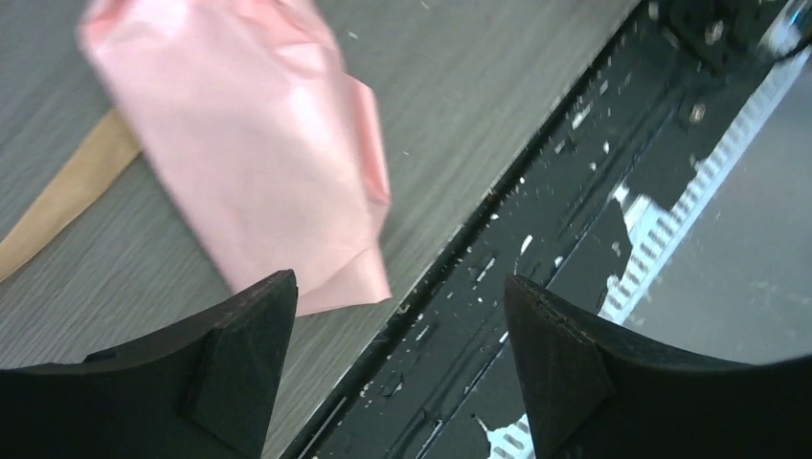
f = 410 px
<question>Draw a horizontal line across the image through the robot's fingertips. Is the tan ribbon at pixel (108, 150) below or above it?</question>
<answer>Above</answer>
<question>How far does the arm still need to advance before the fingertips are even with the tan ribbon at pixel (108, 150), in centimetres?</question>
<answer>Approx. 9.7 cm</answer>
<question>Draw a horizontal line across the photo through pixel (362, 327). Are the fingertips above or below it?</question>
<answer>Above</answer>
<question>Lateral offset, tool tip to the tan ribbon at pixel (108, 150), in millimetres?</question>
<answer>160 mm left</answer>
